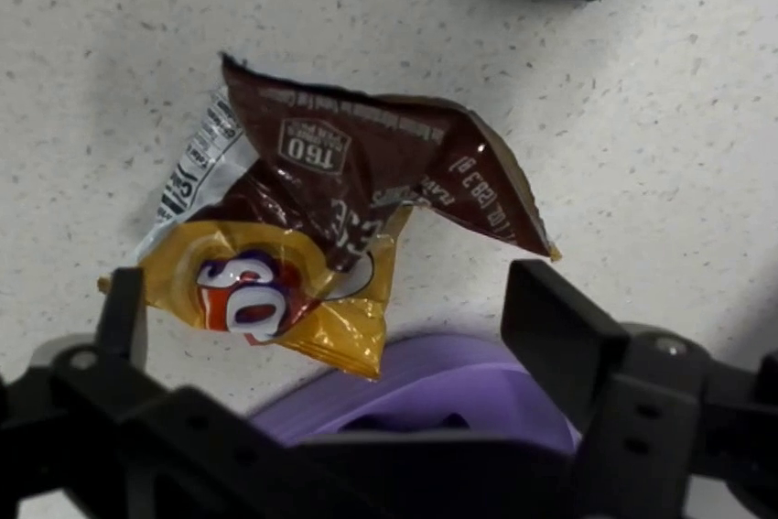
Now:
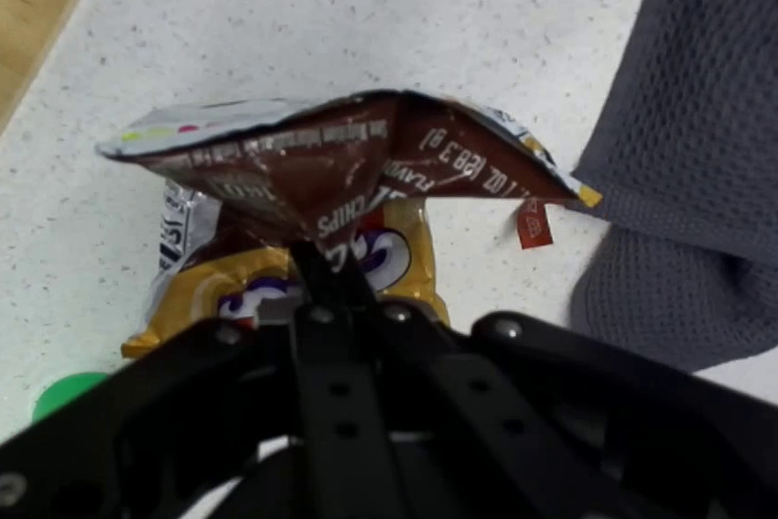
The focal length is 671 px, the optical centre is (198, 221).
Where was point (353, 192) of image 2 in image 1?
moved
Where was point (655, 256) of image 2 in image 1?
out of view
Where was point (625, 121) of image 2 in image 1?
out of view
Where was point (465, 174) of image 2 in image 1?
moved
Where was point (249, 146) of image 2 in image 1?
moved
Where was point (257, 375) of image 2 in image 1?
on the gripper
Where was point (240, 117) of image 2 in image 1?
moved
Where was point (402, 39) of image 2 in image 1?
out of view
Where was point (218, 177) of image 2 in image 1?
moved
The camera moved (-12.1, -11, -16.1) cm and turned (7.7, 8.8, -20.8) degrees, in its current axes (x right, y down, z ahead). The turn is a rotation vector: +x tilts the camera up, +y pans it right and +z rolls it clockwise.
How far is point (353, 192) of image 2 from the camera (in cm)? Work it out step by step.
Match in image 1: it moved, so can't triangulate
Depth: about 14.2 cm
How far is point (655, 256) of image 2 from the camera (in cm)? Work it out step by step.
Match in image 1: out of view, so can't triangulate
Depth: about 30.9 cm
